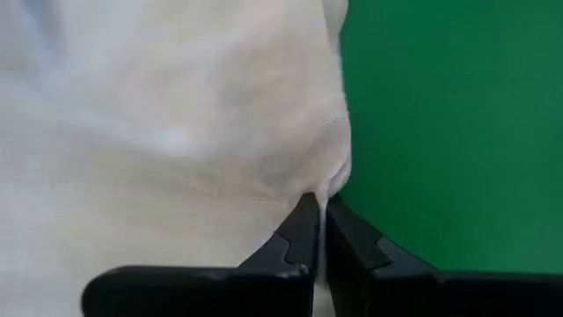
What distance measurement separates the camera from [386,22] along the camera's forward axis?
0.371ft

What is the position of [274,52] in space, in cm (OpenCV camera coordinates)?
(-0.4, -4.3, 11.4)

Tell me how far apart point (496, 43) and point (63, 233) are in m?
0.191

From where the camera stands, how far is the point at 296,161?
0.365 ft

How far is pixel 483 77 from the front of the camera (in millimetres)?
110

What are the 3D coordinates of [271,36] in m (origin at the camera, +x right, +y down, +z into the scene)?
(-0.005, -0.050, 0.113)

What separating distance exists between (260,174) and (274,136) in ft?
0.052

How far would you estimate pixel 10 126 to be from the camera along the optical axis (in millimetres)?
118

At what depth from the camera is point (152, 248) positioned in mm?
116

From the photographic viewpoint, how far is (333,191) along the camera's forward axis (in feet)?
0.351

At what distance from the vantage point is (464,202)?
108mm

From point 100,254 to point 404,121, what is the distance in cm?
13.4

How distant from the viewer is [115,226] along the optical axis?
0.118m

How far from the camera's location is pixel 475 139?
10.8cm

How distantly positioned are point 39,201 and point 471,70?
0.184 metres

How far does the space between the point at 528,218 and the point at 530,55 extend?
0.206 ft

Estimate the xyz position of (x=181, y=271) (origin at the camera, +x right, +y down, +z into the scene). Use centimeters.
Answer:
(-1.3, 1.4, 3.6)
